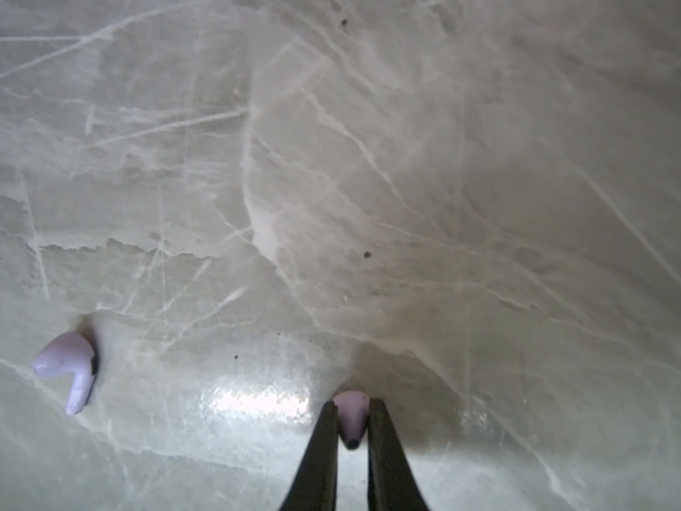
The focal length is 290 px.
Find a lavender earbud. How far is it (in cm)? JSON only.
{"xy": [69, 355], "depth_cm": 10.9}
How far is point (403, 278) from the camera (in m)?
0.102
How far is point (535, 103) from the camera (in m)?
0.093
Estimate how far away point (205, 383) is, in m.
0.114
